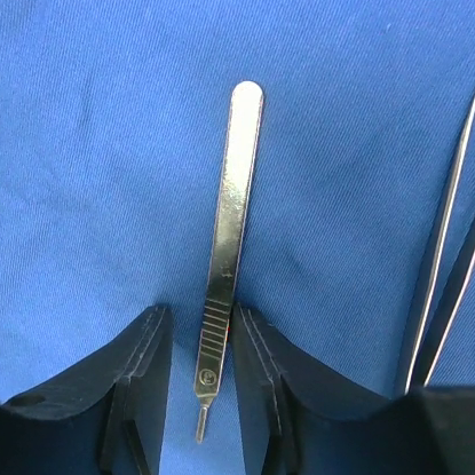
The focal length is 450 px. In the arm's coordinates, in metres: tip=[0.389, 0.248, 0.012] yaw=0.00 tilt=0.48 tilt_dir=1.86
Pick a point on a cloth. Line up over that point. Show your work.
Cloth: at (33, 129)
Where the gripper would land: (193, 310)
Error right in the image ≈ -0.047 m
Error up in the image ≈ 0.057 m
Image right, in the arm's axes = (cos(yaw), sin(yaw)) = (cos(0.00), sin(0.00)) = (1.000, 0.000)
Image up, in the arm's axes = (-sin(yaw), cos(yaw)) = (0.000, 1.000)
Move = error right × image right + error up × image up = -0.047 × (1.000, 0.000) + 0.057 × (0.000, 1.000) = (-0.047, 0.057) m
New position = tip + move = (0.389, 0.248) + (-0.047, 0.057) = (0.342, 0.305) m
Length of the move = √((-0.047)² + 0.057²) = 0.074 m
Lined up already (within 0.02 m)? 0.074 ≥ 0.02, so no
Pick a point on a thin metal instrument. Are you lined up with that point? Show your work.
Thin metal instrument: at (246, 101)
Where the gripper would land: (193, 310)
Error right in the image ≈ 0.015 m
Error up in the image ≈ 0.066 m
Image right, in the arm's axes = (cos(yaw), sin(yaw)) = (cos(0.00), sin(0.00)) = (1.000, 0.000)
Image up, in the arm's axes = (-sin(yaw), cos(yaw)) = (0.000, 1.000)
Move = error right × image right + error up × image up = 0.015 × (1.000, 0.000) + 0.066 × (0.000, 1.000) = (0.015, 0.066) m
New position = tip + move = (0.389, 0.248) + (0.015, 0.066) = (0.404, 0.314) m
Length of the move = √(0.015² + 0.066²) = 0.068 m
Lined up (within 0.02 m)? 0.068 ≥ 0.02, so no
